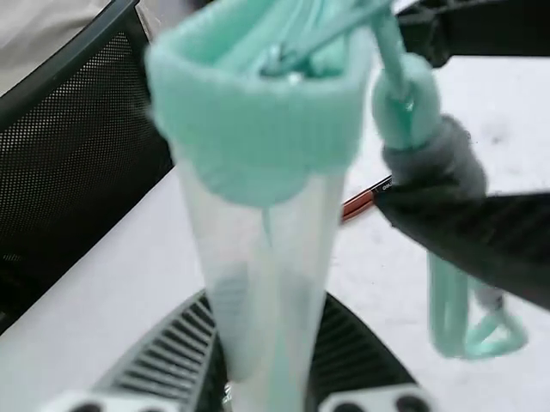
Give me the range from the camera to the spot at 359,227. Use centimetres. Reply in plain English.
The camera is separated from the spot at 359,227 by 33.2 centimetres.
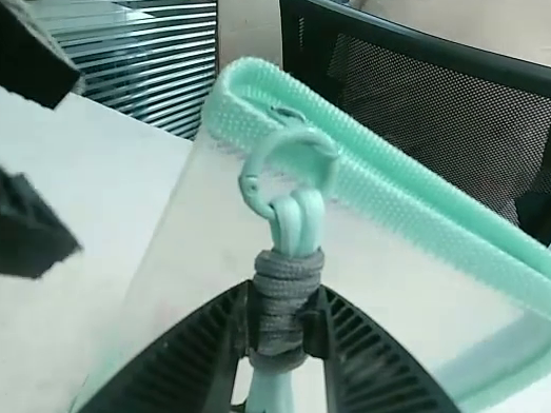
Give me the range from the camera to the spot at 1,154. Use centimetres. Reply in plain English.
The camera is separated from the spot at 1,154 by 48.5 centimetres.
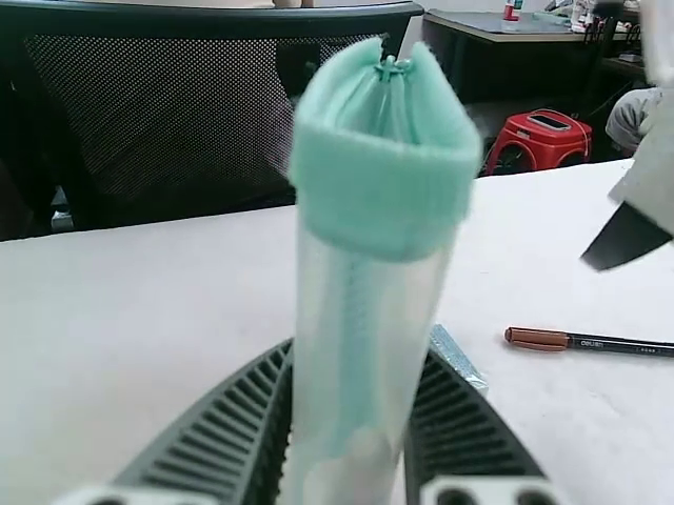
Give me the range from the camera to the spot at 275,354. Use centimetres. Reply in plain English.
The camera is separated from the spot at 275,354 by 12.9 centimetres.
